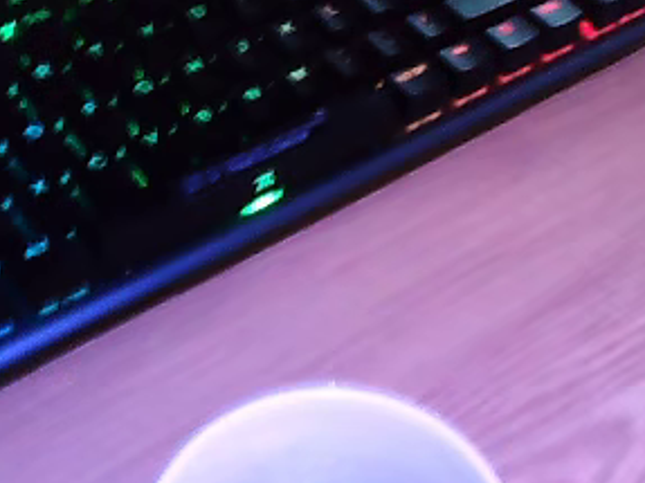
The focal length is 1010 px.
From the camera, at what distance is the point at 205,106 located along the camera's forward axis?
345mm

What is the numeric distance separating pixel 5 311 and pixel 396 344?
0.397ft

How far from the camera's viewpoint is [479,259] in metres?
0.366

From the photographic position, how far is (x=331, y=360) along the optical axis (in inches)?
13.15

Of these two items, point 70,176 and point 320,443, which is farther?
point 70,176

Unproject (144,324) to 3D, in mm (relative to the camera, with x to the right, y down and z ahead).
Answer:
(-57, 27, 337)

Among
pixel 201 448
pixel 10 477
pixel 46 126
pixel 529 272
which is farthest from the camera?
pixel 529 272

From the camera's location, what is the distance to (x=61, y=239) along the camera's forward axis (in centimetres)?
31.1

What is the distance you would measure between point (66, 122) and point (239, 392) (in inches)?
3.88

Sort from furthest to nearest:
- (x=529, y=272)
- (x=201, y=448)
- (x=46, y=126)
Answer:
1. (x=529, y=272)
2. (x=46, y=126)
3. (x=201, y=448)

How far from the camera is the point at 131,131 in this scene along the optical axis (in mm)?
334

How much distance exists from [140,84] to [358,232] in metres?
0.088

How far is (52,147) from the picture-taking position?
0.327m

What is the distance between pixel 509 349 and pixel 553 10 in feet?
0.457

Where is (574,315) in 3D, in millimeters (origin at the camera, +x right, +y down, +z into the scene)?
(89, 26, 354)

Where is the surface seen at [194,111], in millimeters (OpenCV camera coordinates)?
(-41, -41, 343)

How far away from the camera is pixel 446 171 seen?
0.391 m

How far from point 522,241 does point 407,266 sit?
0.151 ft

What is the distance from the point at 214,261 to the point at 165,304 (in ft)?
0.078

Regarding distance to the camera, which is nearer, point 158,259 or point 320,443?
point 320,443

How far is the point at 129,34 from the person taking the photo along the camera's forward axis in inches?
14.05

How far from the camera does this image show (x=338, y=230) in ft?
1.210
